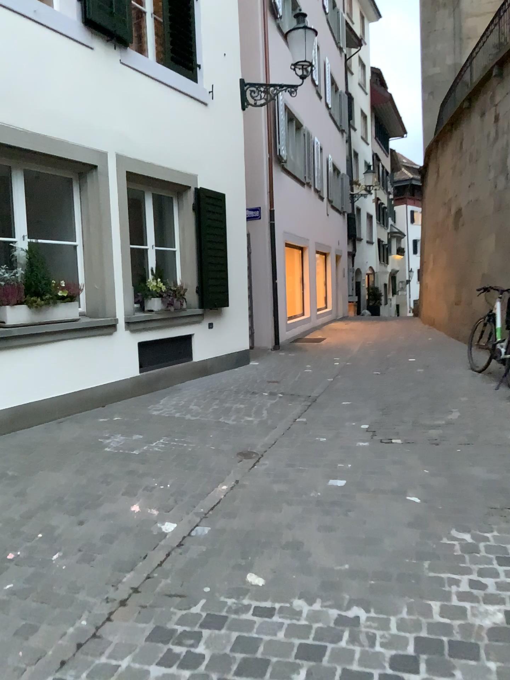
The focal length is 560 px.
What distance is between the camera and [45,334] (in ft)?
16.3

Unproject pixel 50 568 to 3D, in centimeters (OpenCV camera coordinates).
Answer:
(-94, 109, 261)

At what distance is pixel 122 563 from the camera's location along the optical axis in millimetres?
2650

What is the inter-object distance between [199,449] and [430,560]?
220cm

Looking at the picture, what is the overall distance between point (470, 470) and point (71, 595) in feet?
7.96

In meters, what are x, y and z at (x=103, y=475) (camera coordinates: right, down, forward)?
(-1.00, 0.95, 3.73)

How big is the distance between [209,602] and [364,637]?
65cm

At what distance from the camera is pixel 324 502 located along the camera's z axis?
3230 mm

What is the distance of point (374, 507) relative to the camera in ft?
10.2

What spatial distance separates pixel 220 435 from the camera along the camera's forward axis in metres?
4.67

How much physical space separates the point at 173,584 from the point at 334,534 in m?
0.85

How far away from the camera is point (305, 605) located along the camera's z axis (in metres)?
2.22

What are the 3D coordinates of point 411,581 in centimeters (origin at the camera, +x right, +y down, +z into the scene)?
(65, 103, 232)

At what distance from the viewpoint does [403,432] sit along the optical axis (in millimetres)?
4449

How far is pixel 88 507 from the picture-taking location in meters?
3.24

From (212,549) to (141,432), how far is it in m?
2.09

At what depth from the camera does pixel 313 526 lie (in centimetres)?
293
